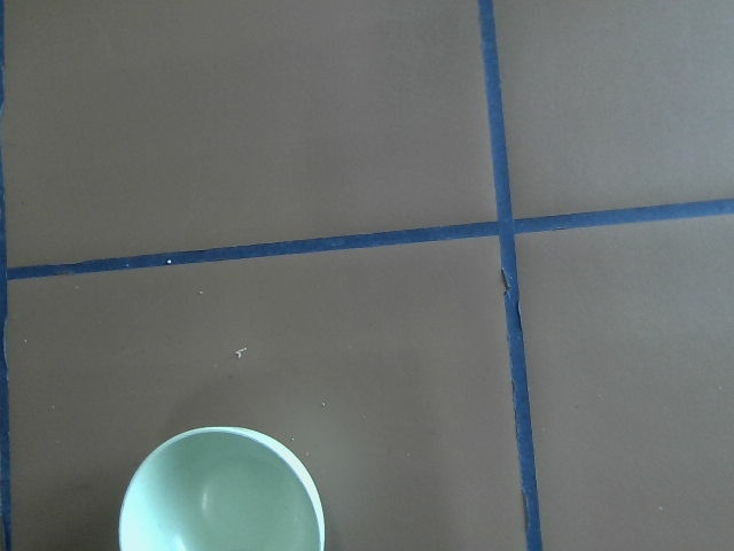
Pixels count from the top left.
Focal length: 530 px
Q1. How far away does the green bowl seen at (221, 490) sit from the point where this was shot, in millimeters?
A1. 384 millimeters

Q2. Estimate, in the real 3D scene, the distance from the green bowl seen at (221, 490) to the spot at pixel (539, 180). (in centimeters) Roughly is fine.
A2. 32 centimeters

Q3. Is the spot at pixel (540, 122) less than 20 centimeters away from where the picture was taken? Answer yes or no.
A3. No

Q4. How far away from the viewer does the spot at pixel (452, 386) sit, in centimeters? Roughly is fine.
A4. 37 centimeters

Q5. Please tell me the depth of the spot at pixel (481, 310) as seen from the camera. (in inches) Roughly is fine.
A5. 15 inches

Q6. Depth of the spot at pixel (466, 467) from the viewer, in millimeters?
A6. 365 millimeters

